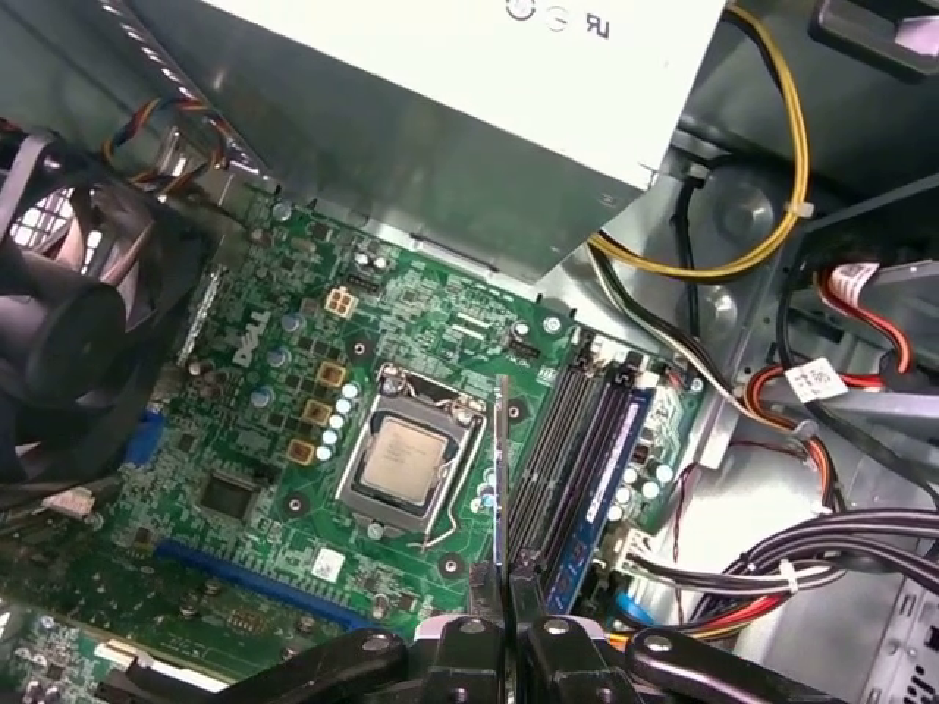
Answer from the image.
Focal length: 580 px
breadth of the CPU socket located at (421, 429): 49 mm
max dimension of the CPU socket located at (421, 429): 70 mm
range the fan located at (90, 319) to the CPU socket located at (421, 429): 136 mm
